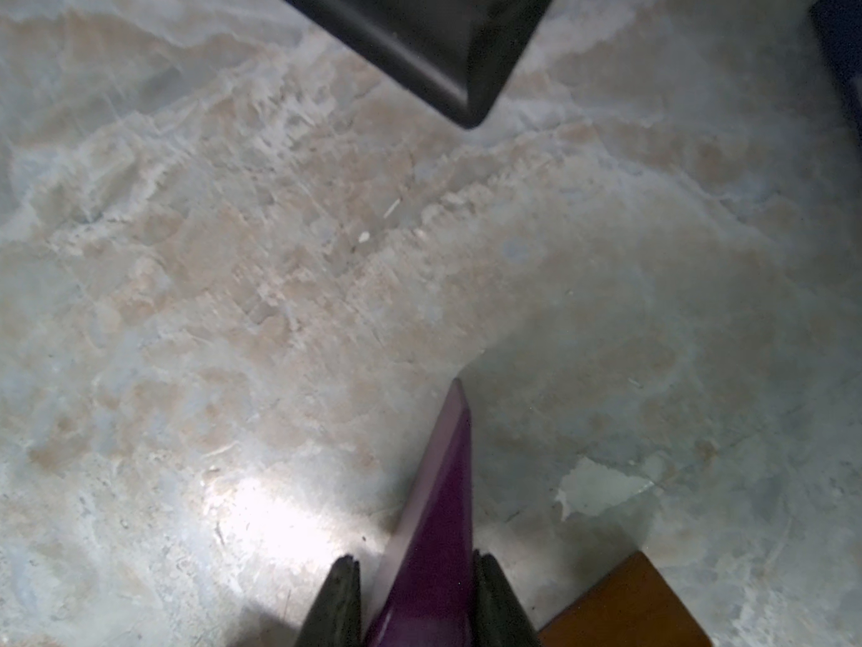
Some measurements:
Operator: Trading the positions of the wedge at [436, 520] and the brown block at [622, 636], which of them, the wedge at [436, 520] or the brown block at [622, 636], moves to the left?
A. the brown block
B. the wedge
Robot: A. the brown block
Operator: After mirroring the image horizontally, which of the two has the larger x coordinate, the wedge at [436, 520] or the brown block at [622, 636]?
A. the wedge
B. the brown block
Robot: A. the wedge
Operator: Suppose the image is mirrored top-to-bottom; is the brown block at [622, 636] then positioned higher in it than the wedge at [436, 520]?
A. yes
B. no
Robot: A. yes
